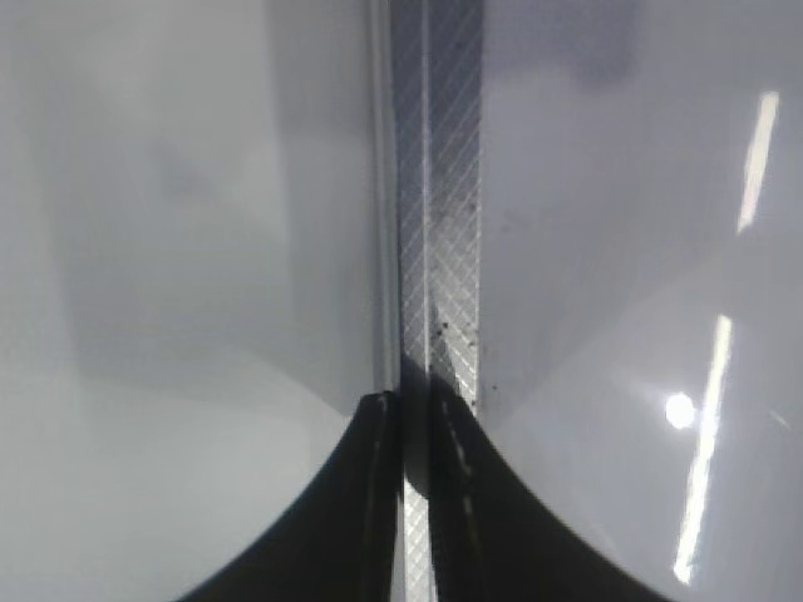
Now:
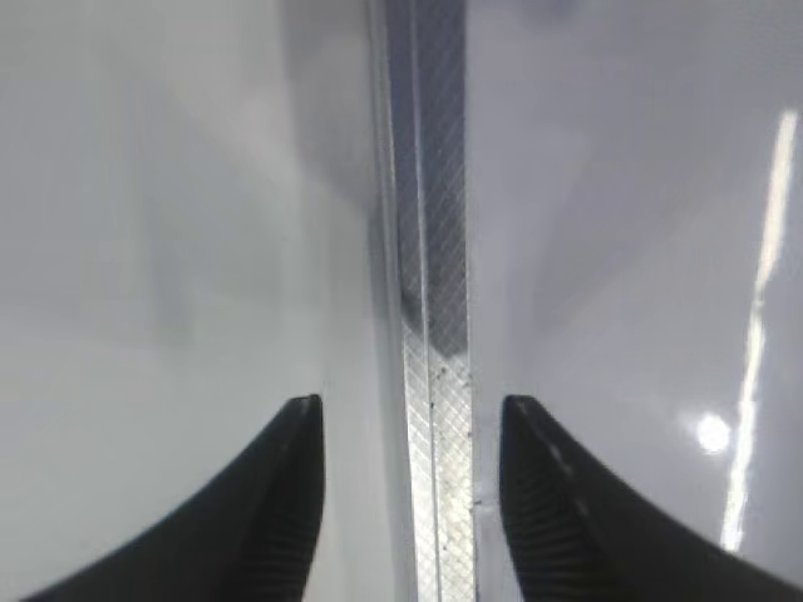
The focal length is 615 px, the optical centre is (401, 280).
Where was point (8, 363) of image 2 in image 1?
out of view
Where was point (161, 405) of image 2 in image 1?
[102, 367]
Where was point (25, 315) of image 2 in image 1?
out of view
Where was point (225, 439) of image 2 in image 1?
[183, 408]
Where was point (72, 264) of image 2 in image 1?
out of view
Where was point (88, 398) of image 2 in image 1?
[10, 357]
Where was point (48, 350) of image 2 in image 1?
out of view
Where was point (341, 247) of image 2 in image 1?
[325, 174]
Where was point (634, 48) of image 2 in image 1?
out of view
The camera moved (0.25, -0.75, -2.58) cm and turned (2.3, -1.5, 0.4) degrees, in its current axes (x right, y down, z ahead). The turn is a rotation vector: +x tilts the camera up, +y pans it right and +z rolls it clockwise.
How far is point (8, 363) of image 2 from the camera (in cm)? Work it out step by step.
Same point in image 1: out of view, so can't triangulate
Depth ≈ 13.5 cm
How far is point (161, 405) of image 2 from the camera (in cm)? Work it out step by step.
Same point in image 1: (102, 367)
Lens distortion: small
With the camera's turn undone = (102, 367) rotated by (-2.3, 1.5, -0.4) degrees = (120, 393)
Shift in x = 120 - 161 = -41 px
Pixels from centre = 120 - 401 = -281 px
Depth = (focal length × move right - pixels from centre × move ahead) / shift = (615 × 0.25 - (-281) × (-2.58)) / (-41) = (153.75 - 724.98) / (-41) = -571.23 / (-41) = 13.9 cm
